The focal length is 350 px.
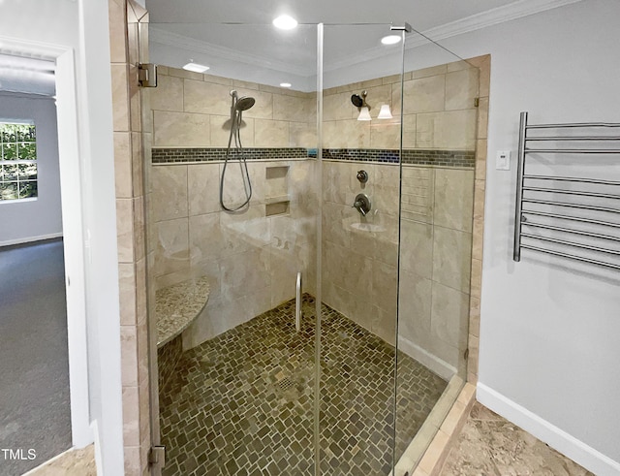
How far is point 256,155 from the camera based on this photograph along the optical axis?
66.9 inches

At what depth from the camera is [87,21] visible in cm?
117

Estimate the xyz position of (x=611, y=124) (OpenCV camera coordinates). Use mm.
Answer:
(1292, -485, 1488)

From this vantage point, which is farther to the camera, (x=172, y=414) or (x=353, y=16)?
(x=353, y=16)

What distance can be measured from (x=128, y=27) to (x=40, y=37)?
2.12 feet

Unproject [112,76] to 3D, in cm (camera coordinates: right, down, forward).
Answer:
(-68, -56, 120)

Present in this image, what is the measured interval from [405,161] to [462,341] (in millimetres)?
1206

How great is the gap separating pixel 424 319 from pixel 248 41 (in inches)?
73.6

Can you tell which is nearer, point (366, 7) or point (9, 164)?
point (366, 7)

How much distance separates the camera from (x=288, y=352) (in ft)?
5.56

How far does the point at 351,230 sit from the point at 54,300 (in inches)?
140

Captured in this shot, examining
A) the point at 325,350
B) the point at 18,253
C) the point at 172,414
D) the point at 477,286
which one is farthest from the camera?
the point at 18,253

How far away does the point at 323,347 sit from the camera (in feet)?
5.89

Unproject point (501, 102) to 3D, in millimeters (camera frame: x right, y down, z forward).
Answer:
(1055, -748, 1916)

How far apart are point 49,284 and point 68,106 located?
351 cm

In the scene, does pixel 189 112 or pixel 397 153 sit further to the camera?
pixel 397 153

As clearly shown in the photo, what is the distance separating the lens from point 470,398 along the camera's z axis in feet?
7.03

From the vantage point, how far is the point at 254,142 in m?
1.68

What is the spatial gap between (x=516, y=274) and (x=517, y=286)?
0.07 meters

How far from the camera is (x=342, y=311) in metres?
1.98

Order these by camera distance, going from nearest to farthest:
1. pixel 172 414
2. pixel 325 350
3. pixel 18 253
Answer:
pixel 172 414 < pixel 325 350 < pixel 18 253

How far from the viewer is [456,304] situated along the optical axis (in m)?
2.20

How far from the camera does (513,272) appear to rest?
1982mm
